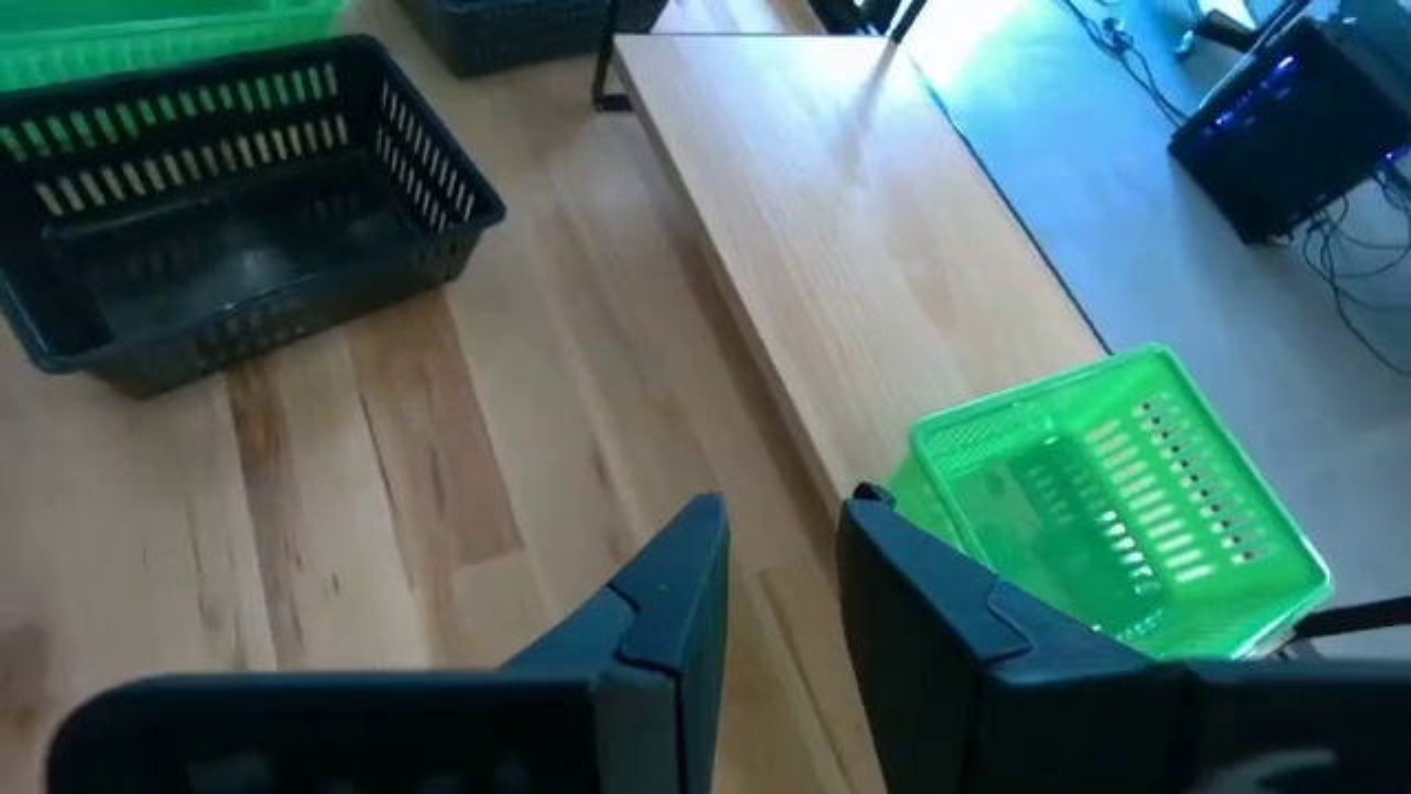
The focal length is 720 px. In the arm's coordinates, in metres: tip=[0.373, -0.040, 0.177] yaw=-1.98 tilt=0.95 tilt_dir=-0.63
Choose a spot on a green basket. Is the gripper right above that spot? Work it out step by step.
Green basket: pixel (1114, 508)
Where the gripper would land: (596, 707)
Offset right in the picture ≈ 0.228 m
Offset up in the picture ≈ 0.091 m
Picture right, in the arm's axes = (cos(yaw), sin(yaw)) = (cos(-1.98), sin(-1.98)) = (-0.398, -0.917)
Picture up, in the arm's axes = (-sin(yaw), cos(yaw)) = (0.917, -0.398)
Move = offset right × picture right + offset up × picture up = 0.228 × (-0.398, -0.917) + 0.091 × (0.917, -0.398) = (-0.007, -0.245) m
Goal = tip + move = (0.373, -0.040) + (-0.007, -0.245) = (0.366, -0.285) m
Distance to move = √((-0.007)² + (-0.245)²) = 0.245 m
Lined up (within 0.02 m)? 0.245 ≥ 0.02, so no
